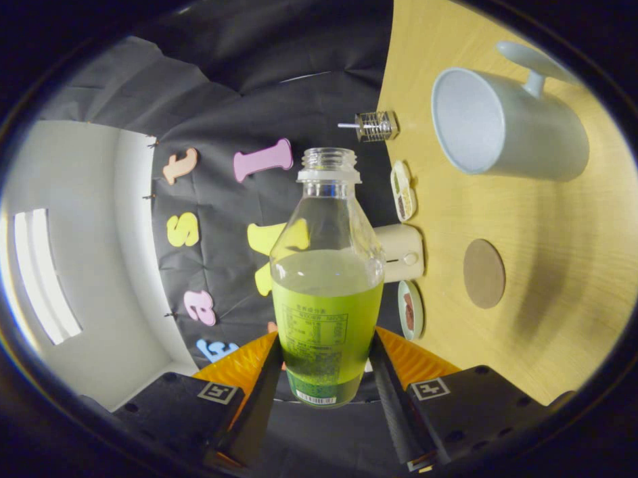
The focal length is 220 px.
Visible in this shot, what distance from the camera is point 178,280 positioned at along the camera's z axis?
100.0 centimetres

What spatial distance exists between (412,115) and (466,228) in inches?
13.14

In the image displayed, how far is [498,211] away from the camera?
7.39 inches

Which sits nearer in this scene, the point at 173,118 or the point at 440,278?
the point at 440,278

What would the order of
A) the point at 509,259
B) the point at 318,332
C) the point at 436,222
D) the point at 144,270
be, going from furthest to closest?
1. the point at 144,270
2. the point at 436,222
3. the point at 509,259
4. the point at 318,332

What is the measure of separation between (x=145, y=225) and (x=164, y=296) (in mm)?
528

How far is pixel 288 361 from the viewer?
0.099m

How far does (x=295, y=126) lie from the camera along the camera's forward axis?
827 millimetres

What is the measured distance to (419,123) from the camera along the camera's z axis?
36.9 cm

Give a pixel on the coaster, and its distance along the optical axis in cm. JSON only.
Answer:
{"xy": [484, 273], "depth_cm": 23.6}

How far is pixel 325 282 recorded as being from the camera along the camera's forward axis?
8.0 centimetres

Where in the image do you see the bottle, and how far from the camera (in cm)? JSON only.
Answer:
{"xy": [327, 284], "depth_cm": 8.0}

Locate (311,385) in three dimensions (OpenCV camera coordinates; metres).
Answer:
(-0.005, 0.092, 0.093)

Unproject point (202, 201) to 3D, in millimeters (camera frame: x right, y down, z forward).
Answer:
(-558, -205, 923)

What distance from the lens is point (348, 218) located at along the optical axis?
8.7cm

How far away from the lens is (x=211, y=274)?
95.9 centimetres

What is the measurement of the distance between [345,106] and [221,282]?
1.085 m

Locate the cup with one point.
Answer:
(500, 126)

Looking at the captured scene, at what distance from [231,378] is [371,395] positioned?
106.8 centimetres

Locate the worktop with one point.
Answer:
(551,318)
